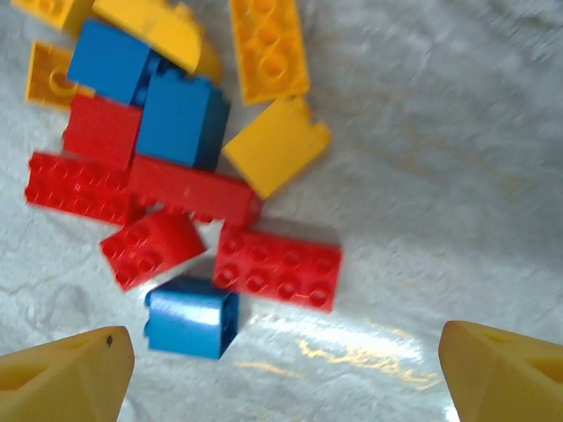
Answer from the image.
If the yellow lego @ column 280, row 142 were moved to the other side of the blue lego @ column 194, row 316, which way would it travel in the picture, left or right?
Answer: Left
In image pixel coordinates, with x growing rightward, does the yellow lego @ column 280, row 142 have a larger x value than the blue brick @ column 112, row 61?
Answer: Yes
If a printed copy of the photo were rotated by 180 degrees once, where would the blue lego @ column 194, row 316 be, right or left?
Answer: Right
